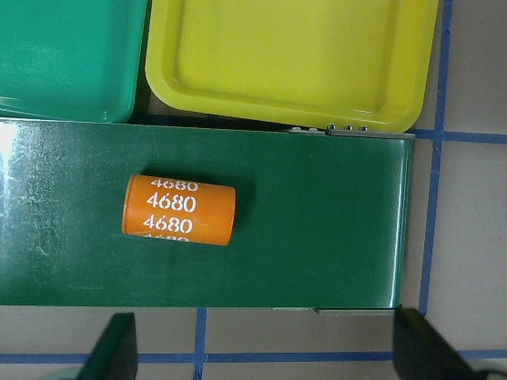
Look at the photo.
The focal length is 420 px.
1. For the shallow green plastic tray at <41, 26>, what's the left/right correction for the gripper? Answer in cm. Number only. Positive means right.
-18.5
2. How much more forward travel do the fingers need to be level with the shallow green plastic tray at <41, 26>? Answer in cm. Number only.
24.5
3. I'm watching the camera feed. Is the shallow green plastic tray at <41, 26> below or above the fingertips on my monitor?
above
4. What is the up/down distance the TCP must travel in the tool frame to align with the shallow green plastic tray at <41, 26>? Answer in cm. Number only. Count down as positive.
-16.0
